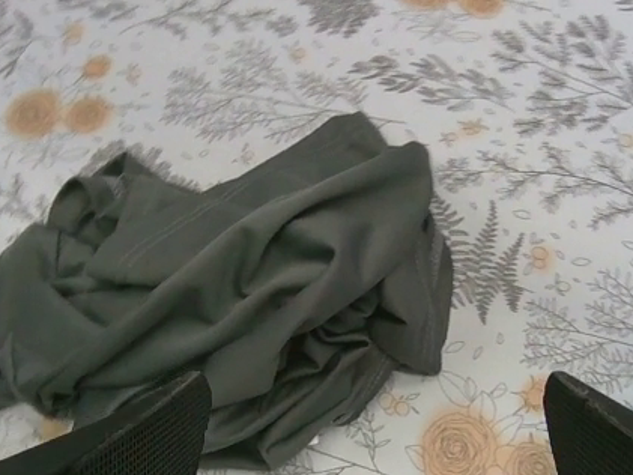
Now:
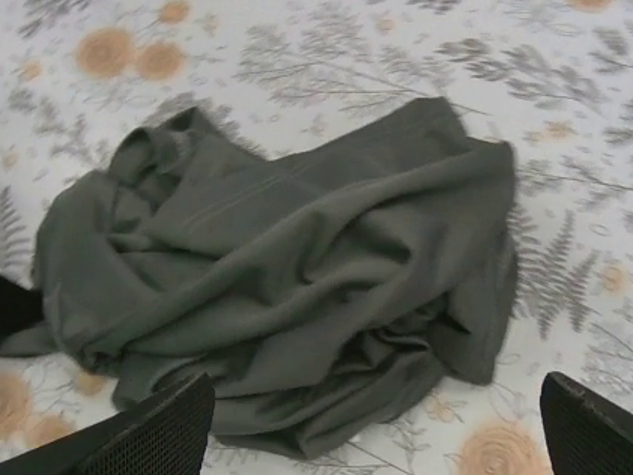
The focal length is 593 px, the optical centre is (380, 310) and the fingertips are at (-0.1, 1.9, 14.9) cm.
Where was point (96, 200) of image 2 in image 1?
[39, 251]
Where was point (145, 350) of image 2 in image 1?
[98, 385]
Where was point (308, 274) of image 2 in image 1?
[245, 288]
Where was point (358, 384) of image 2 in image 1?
[309, 387]
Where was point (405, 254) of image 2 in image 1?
[330, 255]
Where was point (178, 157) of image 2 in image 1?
[113, 200]
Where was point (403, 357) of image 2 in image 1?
[347, 354]
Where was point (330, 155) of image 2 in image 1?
[256, 178]
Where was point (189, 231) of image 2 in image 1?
[127, 266]
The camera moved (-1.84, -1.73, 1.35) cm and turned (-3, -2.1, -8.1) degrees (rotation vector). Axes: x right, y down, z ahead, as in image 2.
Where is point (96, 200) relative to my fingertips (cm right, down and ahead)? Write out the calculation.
In image 1: (39, 251)
Lens distortion: small
With the camera's turn undone = (39, 251) rotated by (3, 2.1, 8.1) degrees = (78, 175)
Parallax in y = 175 - 200 = -25 px
Pixels from centre = 175 - 310 = -135 px
Depth = (focal length * move down - pixels from centre * move ahead) / parallax = (593 * (-1.73) - (-135) * 1.35) / (-25) = (-1025.89 - (-182.25)) / (-25) = -843.64 / (-25) = 33.7 cm
Right of the camera: about -16.3 cm
Down from the camera: about -6.3 cm
From the fingertips = (right, down, depth) - fingertips = (-16.3, -6.3, 33.7) - (-0.1, 1.9, 14.9) = (-16.2, -8.2, 18.8) cm
Between the fingers? no
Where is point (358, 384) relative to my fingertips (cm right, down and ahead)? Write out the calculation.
In image 1: (309, 387)
Lens distortion: small
With the camera's turn undone = (309, 387) rotated by (3, 2.1, 8.1) degrees = (323, 346)
Parallax in y = 346 - 384 = -38 px
Pixels from centre = 346 - 310 = 36 px
Depth = (focal length * move down - pixels from centre * move ahead) / parallax = (593 * (-1.73) - 36 * 1.35) / (-38) = (-1025.89 - 48.6) / (-38) = -1074.49 / (-38) = 28.3 cm
Right of the camera = (x - centre x) * depth / focal length = (358 - 380) * 28.3 / 593 = -1.0 cm
Down from the camera = (y - centre y) * depth / focal length = (384 - 310) * 28.3 / 593 = 3.5 cm
From the fingertips = (right, down, depth) - fingertips = (-1.0, 3.5, 28.3) - (-0.1, 1.9, 14.9) = (-0.9, 1.6, 13.4) cm
Between the fingers? no
